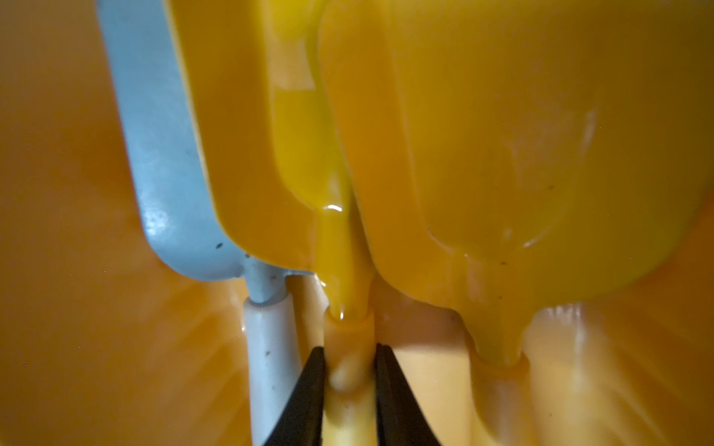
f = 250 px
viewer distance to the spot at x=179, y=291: 0.10 metres
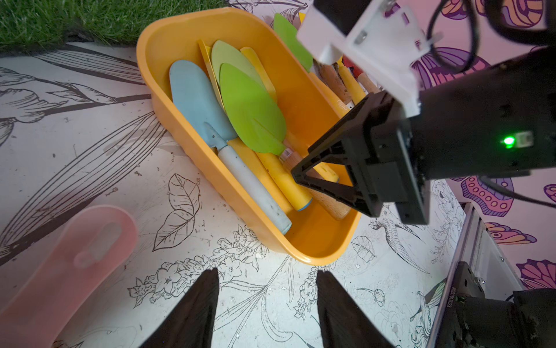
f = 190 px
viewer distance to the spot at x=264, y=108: 0.23 metres
